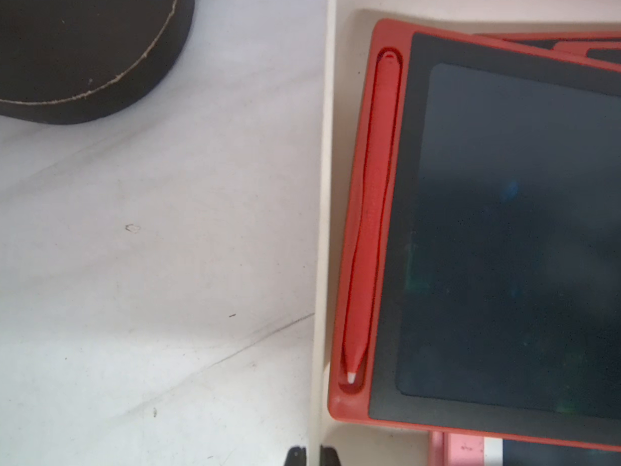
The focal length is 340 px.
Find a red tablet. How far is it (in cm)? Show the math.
Location: (556, 292)
Edge pixels: (548, 442), (590, 59)
Size in the image = sqrt((590 - 548)^2 + (442 - 59)^2) = 385 px
Real size ≈ 14.2 cm
Distance = focal length * real size / size in the image = 340 * 14.2 / 385 = 12.5 cm
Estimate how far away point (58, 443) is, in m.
0.146
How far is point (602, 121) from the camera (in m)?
0.136
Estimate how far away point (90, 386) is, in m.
0.148
